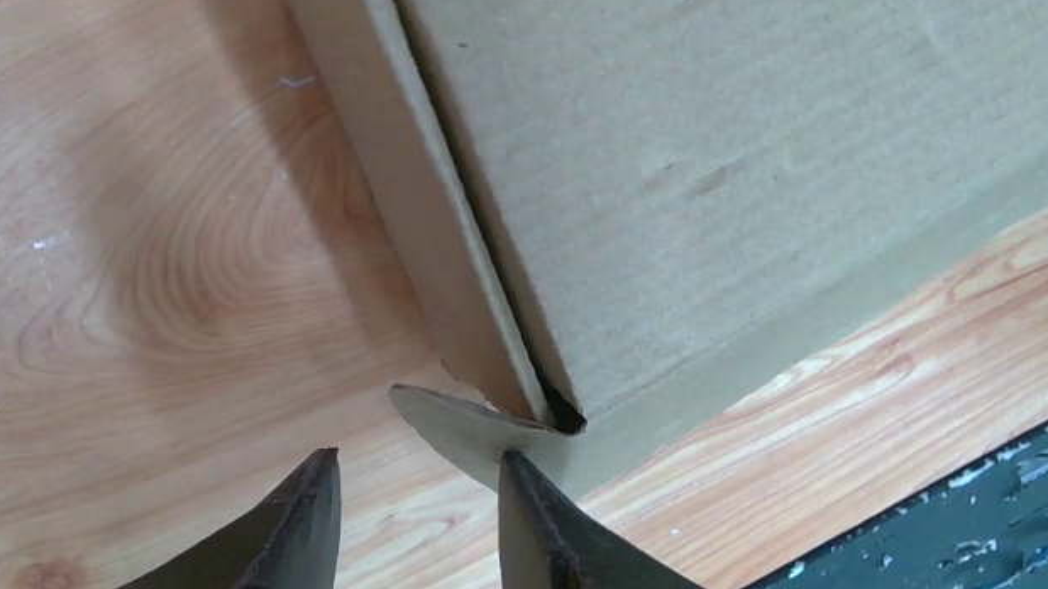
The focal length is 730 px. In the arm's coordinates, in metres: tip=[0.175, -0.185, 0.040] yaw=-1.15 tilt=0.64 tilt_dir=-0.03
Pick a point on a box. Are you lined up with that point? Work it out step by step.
Box: at (688, 153)
Spot straight below the gripper: (373, 405)
Gap right in the image ≈ 0.041 m
Gap up in the image ≈ 0.062 m
Image right, in the arm's axes = (cos(yaw), sin(yaw)) = (cos(-1.15), sin(-1.15)) = (0.408, -0.913)
Image up, in the arm's axes = (-sin(yaw), cos(yaw)) = (0.913, 0.408)
Move = gap right · image right + gap up · image up = 0.041 · (0.408, -0.913) + 0.062 · (0.913, 0.408) = (0.073, -0.012) m
New position = tip + move = (0.175, -0.185) + (0.073, -0.012) = (0.248, -0.197) m
Distance to move = √(0.073² + (-0.012)²) = 0.074 m
Lined up (within 0.02 m)? 0.074 ≥ 0.02, so no
